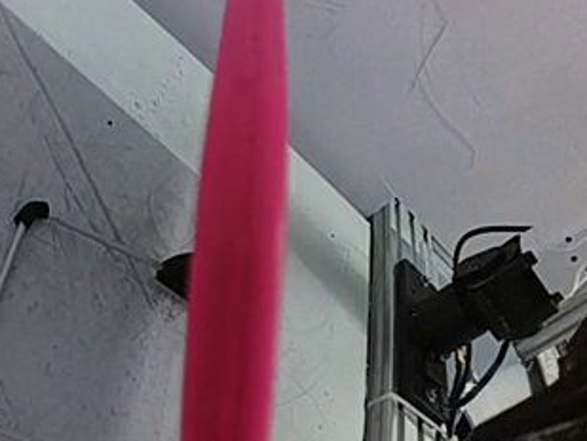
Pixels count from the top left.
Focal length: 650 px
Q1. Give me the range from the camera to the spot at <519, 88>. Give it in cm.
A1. 69.0 cm

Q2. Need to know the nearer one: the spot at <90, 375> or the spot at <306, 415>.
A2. the spot at <90, 375>

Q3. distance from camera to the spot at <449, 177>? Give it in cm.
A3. 75.8 cm

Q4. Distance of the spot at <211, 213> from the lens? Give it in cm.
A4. 6.0 cm

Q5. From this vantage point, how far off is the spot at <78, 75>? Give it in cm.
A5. 49.5 cm

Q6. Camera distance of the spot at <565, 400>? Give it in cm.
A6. 20.0 cm

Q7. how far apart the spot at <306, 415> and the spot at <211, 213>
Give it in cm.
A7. 43.9 cm

